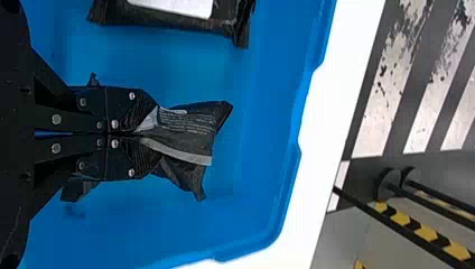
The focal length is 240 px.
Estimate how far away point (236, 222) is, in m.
0.278
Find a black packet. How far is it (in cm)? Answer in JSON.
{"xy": [112, 12], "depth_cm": 17.8}
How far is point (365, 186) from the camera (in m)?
1.995
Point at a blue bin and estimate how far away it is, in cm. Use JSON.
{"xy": [139, 225], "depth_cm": 24.3}
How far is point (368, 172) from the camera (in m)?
1.941
